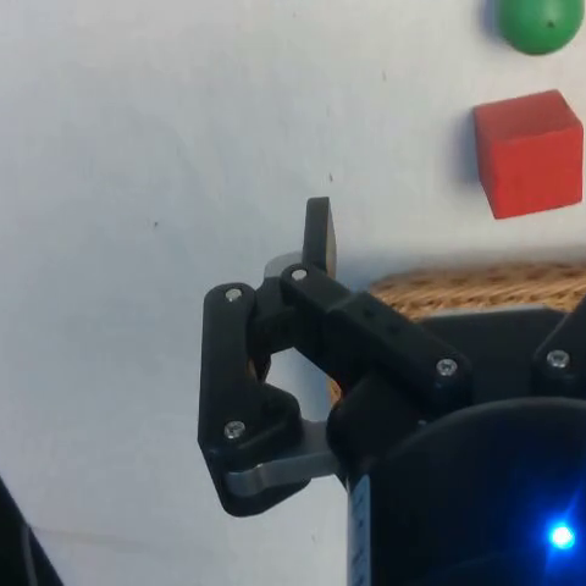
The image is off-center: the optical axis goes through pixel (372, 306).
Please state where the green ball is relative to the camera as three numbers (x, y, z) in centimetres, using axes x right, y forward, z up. (8.1, 36.4, 13.8)
